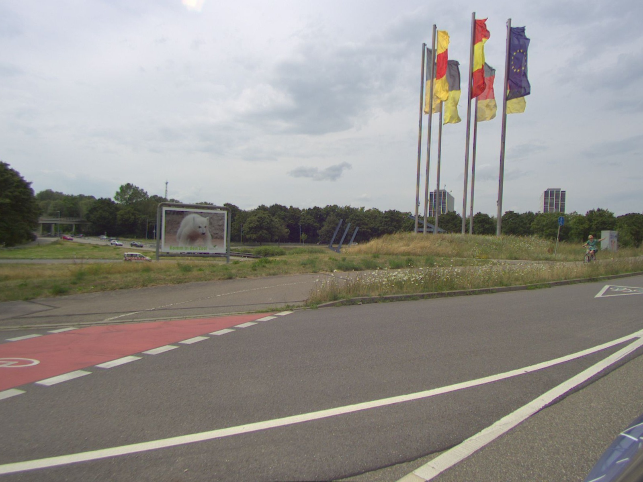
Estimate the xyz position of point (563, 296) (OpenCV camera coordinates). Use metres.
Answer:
(6.62, 1.47, 11.10)

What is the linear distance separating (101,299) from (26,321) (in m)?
2.06

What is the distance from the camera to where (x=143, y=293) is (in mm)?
10911

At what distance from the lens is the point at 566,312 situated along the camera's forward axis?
8545mm

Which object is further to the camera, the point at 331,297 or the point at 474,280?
the point at 474,280

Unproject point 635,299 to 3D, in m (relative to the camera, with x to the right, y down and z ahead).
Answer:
(8.09, 1.46, 10.49)

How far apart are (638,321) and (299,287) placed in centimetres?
808

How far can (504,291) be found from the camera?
1262cm

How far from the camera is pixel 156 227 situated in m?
45.2

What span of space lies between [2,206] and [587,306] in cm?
6888

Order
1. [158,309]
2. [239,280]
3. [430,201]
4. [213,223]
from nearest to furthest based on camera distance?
1. [158,309]
2. [239,280]
3. [430,201]
4. [213,223]

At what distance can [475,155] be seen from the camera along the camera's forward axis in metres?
41.8

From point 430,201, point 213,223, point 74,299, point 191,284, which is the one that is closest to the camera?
point 74,299

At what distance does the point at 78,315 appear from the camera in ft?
27.9

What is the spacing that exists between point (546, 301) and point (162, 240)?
1684 inches

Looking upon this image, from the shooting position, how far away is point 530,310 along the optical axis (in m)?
8.76

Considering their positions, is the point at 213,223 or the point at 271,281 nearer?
the point at 271,281

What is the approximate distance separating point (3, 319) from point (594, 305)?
43.0ft

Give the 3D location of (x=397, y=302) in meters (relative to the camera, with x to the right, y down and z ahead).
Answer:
(1.92, 1.50, 10.17)

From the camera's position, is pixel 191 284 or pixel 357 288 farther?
pixel 191 284

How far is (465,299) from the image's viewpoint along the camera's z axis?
1078cm

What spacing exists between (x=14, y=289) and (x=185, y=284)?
468 cm

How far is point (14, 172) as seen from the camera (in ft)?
178
